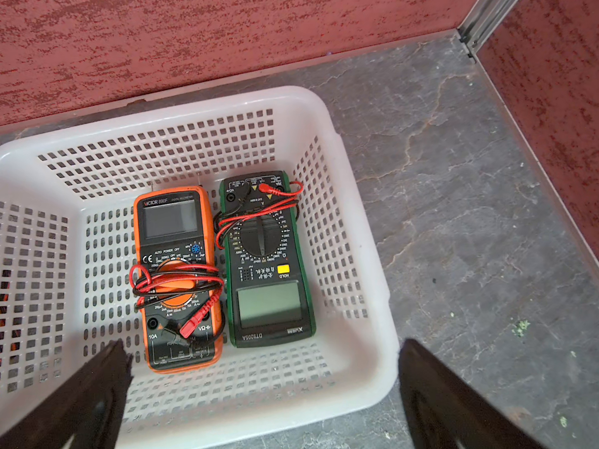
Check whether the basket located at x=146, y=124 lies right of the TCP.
No.

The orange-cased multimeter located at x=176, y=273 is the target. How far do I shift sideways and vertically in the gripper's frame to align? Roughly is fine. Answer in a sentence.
Shift 3 inches to the left and 4 inches down.

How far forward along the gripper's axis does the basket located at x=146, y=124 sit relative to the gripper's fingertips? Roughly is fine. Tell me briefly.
Approx. 9 inches.

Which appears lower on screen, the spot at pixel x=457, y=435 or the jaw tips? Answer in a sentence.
In the picture, the spot at pixel x=457, y=435 appears lower than the jaw tips.

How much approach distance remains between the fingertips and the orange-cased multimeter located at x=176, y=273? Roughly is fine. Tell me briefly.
About 6 inches, forward only.

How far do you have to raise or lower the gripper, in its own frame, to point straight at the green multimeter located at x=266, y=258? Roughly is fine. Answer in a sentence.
The up/down move of the end effector in its own frame that lines it up with the green multimeter located at x=266, y=258 is 4 inches down.

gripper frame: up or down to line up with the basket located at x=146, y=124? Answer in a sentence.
In the tool frame, pointing straight at the basket located at x=146, y=124 requires the gripper to move up.

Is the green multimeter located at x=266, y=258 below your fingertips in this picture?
No.

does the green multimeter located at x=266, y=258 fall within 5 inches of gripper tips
No.

